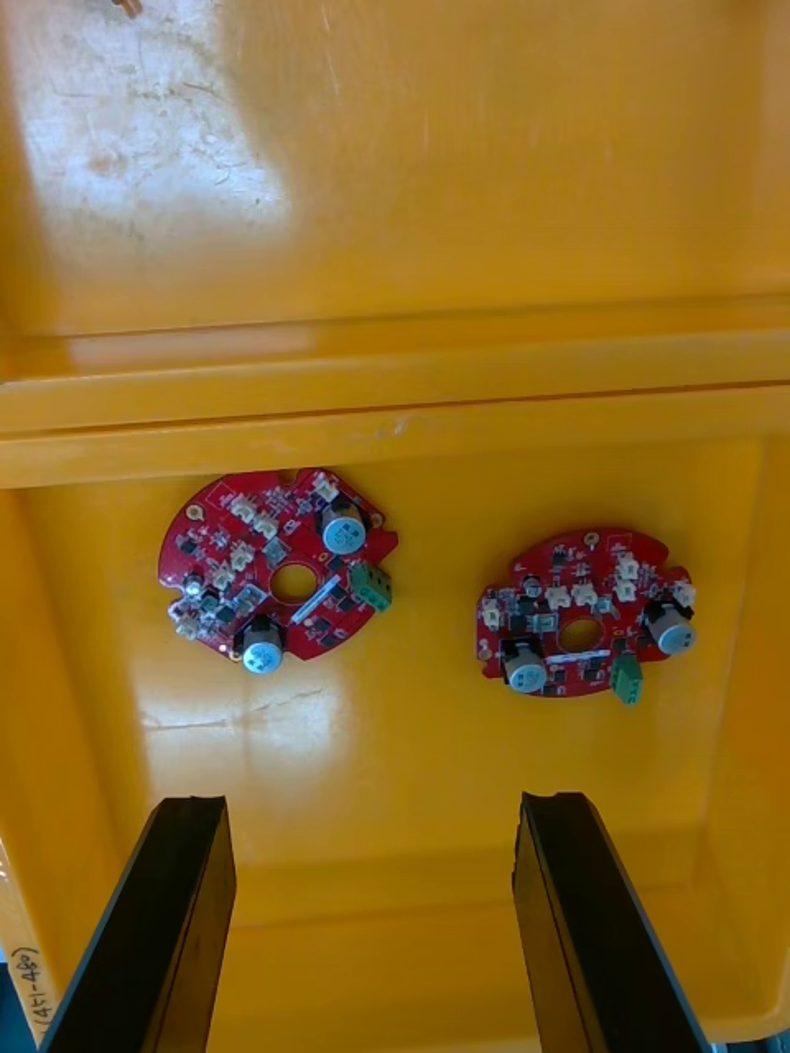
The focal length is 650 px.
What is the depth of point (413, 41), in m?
0.21
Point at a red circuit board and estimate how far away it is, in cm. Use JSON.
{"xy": [206, 535], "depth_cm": 24.9}
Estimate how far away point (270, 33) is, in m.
0.20
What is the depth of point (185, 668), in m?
0.28
